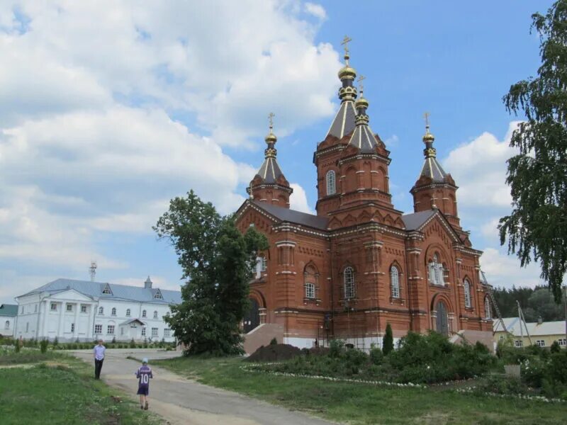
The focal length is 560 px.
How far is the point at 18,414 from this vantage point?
10508mm

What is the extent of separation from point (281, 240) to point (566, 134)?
67.4 ft

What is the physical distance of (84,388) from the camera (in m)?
15.3

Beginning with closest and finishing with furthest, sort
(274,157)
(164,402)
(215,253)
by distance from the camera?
(164,402)
(215,253)
(274,157)

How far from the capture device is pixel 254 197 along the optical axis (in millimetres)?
46656

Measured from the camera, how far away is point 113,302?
73688mm

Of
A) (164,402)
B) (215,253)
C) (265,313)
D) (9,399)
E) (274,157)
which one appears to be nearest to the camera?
(9,399)

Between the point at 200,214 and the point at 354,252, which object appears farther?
the point at 354,252

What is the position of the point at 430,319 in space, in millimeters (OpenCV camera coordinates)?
(10061, 7346, 38500)

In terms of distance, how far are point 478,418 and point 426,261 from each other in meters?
27.9

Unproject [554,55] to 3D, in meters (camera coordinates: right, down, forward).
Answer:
(8.25, -4.78, 17.12)

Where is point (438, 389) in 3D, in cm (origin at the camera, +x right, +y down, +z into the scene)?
(438, 503, 1593)

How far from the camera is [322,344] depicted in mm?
35344

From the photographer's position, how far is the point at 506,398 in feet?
46.8

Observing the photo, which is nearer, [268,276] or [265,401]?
[265,401]

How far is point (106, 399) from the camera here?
14141 mm

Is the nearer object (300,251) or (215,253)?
(215,253)

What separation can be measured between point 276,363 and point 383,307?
1297 centimetres

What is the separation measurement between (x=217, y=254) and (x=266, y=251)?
6876mm

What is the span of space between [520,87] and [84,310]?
6301 centimetres

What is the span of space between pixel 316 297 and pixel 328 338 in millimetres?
2714

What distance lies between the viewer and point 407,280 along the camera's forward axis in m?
37.8

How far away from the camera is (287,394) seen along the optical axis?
16.2 m
